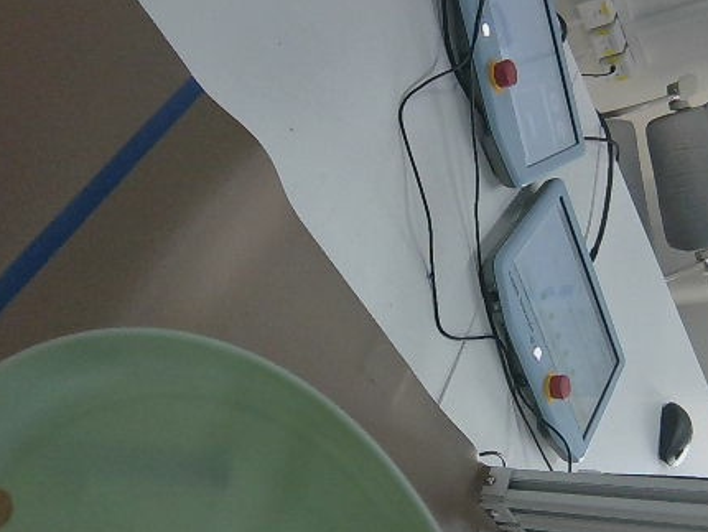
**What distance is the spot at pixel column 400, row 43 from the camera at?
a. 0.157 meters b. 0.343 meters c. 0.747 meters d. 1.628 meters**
c. 0.747 meters

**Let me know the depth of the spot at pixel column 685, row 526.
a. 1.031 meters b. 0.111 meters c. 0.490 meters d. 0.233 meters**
c. 0.490 meters

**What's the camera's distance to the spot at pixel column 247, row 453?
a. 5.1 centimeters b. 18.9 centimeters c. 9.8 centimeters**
b. 18.9 centimeters

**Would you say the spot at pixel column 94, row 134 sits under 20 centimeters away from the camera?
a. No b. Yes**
a. No

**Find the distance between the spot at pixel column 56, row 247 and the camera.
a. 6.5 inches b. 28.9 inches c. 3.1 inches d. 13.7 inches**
d. 13.7 inches

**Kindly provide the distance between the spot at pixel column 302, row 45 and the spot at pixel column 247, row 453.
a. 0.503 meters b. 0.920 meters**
a. 0.503 meters

